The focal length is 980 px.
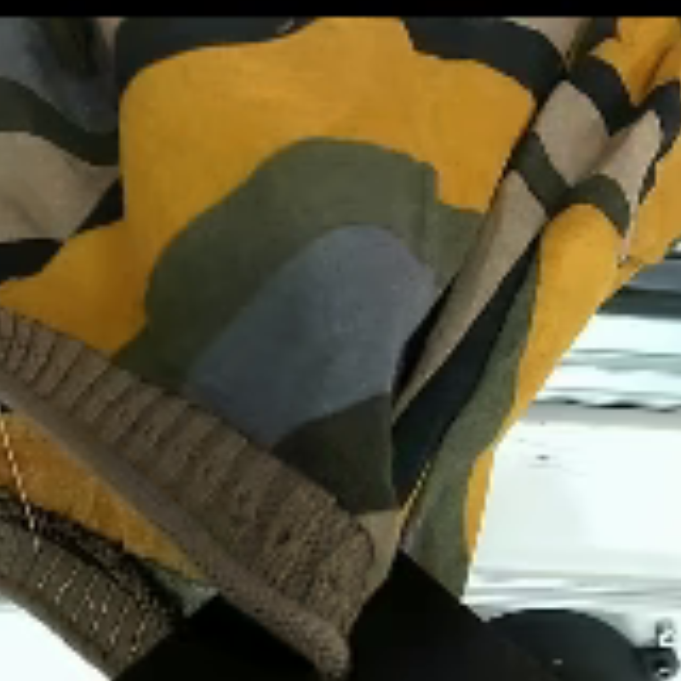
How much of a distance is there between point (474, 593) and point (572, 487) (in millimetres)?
65

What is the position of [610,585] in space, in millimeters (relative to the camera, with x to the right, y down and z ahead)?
(120, 108, 426)

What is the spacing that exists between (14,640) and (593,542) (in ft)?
0.849

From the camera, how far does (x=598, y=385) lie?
1.281ft

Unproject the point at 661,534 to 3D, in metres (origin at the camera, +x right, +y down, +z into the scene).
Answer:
(0.139, 0.084, 0.418)

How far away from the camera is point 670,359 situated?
38.7 centimetres

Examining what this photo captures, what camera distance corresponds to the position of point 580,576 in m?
0.424

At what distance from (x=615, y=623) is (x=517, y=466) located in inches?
3.77

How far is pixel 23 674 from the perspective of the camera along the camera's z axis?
0.431 meters

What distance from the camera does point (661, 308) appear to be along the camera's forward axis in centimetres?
37.9

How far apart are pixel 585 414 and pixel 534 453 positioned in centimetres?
2.6

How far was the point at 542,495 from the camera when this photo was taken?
408mm

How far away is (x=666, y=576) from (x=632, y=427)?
0.078 metres

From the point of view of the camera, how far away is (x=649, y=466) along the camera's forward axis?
40.5 cm

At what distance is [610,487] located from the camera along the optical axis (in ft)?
1.339

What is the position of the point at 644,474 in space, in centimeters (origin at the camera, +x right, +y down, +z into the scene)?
(12.7, 5.6, 40.6)

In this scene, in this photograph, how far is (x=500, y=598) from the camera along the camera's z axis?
0.425 metres

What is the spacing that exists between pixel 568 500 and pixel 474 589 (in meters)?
0.058
